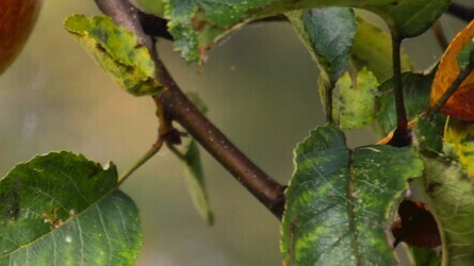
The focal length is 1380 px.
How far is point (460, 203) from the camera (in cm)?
30.9
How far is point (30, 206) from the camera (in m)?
0.344
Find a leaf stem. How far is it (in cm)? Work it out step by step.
Position in the image: (399, 95)
Edges: (394, 28), (402, 147)
Size in the image = sqrt((402 - 394)^2 + (147 - 28)^2) = 119 px
Actual size ≈ 2.8 cm
Depth = focal length * actual size / size in the image = 1380 * 2.8 / 119 = 32.5 cm
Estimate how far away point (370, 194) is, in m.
0.305
